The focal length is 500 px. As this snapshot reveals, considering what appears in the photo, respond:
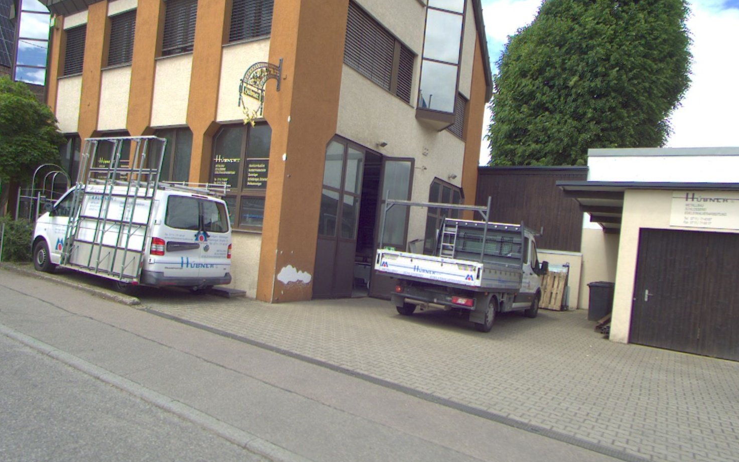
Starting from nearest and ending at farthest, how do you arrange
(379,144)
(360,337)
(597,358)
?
(360,337) → (597,358) → (379,144)

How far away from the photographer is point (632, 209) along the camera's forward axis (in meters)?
11.1

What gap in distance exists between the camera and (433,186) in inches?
636

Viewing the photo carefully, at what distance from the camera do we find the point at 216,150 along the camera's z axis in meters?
11.6

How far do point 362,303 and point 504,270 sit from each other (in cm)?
362

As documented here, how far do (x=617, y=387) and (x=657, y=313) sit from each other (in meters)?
5.08

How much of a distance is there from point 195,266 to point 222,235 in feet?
2.77

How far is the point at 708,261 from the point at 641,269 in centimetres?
120

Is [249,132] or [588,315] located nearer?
[249,132]

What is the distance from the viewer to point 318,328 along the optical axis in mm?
7940

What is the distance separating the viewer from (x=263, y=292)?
9.94m

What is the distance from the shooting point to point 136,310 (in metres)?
7.44

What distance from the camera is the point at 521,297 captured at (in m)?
11.6

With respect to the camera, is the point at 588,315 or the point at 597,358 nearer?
the point at 597,358

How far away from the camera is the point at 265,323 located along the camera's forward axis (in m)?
7.73

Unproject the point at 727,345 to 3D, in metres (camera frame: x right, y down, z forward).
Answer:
(7.19, 2.22, 10.26)

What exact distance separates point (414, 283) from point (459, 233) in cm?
261

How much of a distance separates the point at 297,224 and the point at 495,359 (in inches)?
192

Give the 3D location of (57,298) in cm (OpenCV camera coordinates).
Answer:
(-492, 102, 760)

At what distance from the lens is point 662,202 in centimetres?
1085

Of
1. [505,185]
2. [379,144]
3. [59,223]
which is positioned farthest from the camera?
[505,185]

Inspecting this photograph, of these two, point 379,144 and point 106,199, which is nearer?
point 106,199

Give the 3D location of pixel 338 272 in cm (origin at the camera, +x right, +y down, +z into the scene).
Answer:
(-76, 96, 1193)
